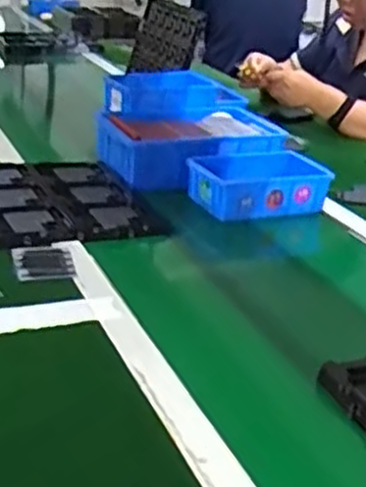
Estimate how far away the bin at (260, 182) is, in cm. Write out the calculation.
Edges: (187, 190), (334, 179)
True size ≈ 23.2 cm
Apparent size = √((334 - 187)² + (190 - 179)²) = 147 px
Focal length ≈ 750 px
Distance = focal length × true size / apparent size = 750 × 23.2 / 147 = 118.4 cm
